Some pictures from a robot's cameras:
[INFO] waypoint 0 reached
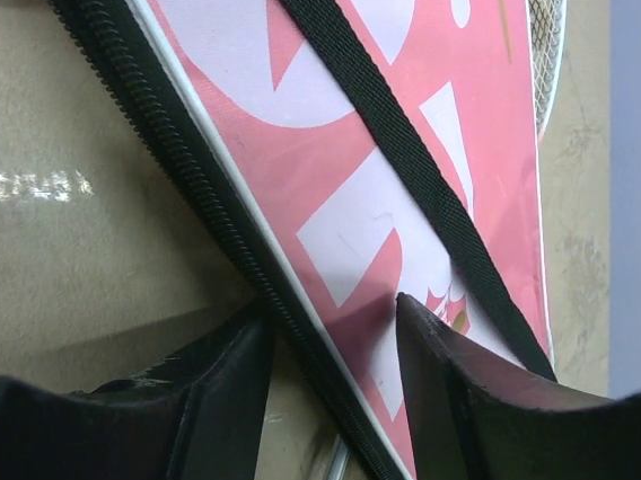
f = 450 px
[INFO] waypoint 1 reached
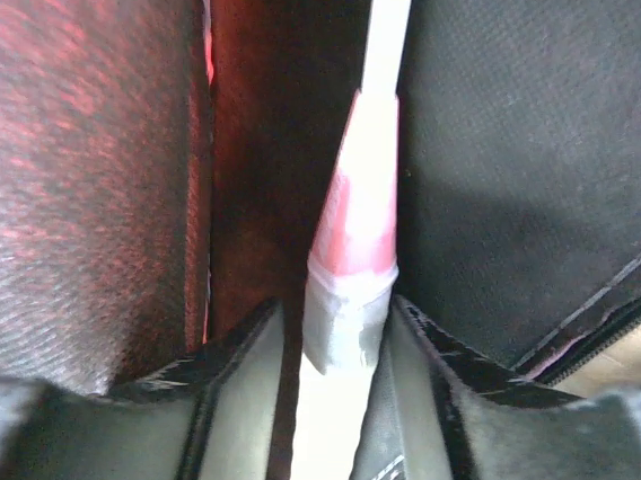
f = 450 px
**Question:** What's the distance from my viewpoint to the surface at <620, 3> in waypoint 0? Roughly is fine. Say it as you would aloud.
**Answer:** four hundred nineteen millimetres

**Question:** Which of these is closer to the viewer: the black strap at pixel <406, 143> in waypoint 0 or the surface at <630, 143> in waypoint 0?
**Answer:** the black strap at pixel <406, 143> in waypoint 0

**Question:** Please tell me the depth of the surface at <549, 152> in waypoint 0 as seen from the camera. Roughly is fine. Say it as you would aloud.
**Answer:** three hundred fourteen millimetres

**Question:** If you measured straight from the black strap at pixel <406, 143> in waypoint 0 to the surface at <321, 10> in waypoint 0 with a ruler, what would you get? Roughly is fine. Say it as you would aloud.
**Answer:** fifty-eight millimetres

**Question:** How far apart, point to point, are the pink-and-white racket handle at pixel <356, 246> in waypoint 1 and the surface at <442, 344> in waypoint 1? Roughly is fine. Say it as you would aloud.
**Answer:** thirty-three millimetres

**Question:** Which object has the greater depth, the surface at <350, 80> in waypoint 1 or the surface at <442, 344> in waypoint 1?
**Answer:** the surface at <350, 80> in waypoint 1

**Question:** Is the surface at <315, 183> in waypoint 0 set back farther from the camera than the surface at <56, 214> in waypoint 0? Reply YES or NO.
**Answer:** YES

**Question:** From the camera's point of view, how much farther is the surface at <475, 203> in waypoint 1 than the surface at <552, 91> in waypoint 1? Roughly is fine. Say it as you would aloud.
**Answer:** twenty-three millimetres

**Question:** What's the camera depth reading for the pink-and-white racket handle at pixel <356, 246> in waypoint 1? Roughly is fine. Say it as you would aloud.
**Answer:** one hundred thirteen millimetres

